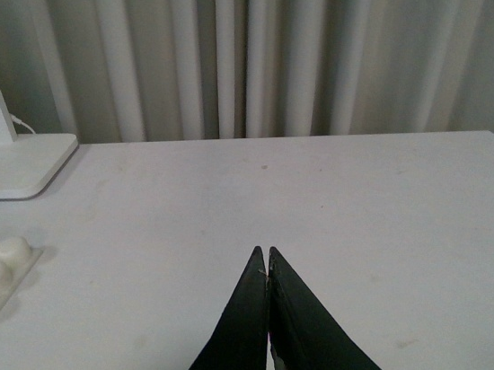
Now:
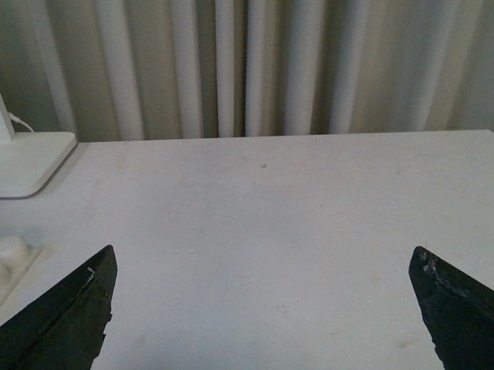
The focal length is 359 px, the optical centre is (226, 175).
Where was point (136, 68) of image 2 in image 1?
[137, 70]
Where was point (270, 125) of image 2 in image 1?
[271, 126]
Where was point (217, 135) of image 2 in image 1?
[218, 136]
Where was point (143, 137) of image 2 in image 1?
[144, 139]
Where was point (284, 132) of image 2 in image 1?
[284, 133]
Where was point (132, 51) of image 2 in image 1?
[133, 53]
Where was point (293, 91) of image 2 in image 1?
[293, 92]
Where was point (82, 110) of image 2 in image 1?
[83, 111]
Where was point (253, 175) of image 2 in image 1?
[254, 176]
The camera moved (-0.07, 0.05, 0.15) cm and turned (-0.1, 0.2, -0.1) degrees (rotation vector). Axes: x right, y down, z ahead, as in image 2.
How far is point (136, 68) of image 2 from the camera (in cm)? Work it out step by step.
Match in image 1: (137, 70)
Lens distortion: small
Corrected for the turn = (137, 70) rotated by (0.1, -0.2, 0.1) degrees = (136, 69)
Shift in y = 69 - 68 = 1 px, too small to triangulate
Depth by eye ~ 58.5 cm
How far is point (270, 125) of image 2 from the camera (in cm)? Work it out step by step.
Match in image 1: (271, 126)
Lens distortion: small
Corrected for the turn = (271, 126) rotated by (0.1, -0.2, 0.1) degrees = (270, 125)
Shift in x = 270 - 270 = 0 px, too small to triangulate
Depth by eye ~ 63.4 cm
